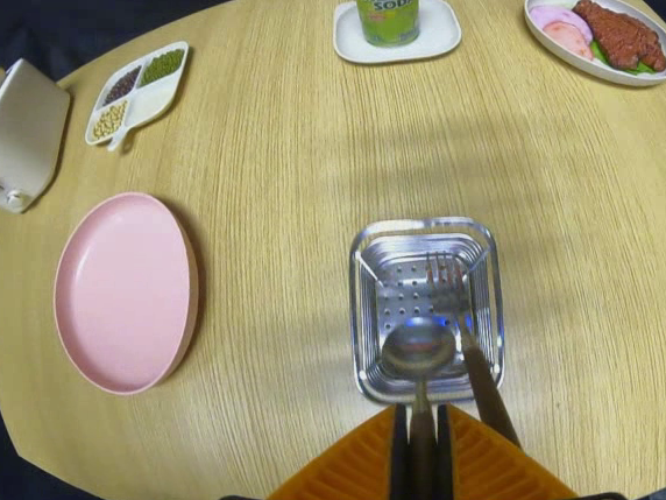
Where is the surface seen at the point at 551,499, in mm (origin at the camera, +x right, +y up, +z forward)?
(47, -70, 61)

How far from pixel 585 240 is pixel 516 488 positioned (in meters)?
0.272

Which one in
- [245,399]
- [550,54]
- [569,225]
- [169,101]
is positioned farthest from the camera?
[169,101]

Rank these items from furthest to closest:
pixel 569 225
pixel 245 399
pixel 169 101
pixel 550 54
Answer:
1. pixel 169 101
2. pixel 550 54
3. pixel 245 399
4. pixel 569 225

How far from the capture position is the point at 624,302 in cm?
24.5

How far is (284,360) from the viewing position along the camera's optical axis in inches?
11.88

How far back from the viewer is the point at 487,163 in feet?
1.016

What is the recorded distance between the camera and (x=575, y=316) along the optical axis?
25.4 cm

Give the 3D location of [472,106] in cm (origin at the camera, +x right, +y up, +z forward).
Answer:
(12.9, 16.3, 33.1)

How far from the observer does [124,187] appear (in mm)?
406

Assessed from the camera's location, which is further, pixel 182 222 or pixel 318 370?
pixel 182 222

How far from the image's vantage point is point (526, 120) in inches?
12.35

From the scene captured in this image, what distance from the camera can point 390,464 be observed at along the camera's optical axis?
0.093m

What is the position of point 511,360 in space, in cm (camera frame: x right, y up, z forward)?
(13.4, -9.9, 25.9)

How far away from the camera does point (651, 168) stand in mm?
268

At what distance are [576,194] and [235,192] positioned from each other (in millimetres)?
316

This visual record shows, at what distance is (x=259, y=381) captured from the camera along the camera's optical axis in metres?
0.302

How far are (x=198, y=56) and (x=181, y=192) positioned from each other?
0.260 meters

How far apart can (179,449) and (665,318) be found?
47.1cm

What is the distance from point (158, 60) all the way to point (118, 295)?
38.6cm

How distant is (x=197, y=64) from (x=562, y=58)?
466 millimetres

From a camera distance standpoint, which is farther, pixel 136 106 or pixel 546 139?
pixel 136 106

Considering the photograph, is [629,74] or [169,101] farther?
[169,101]
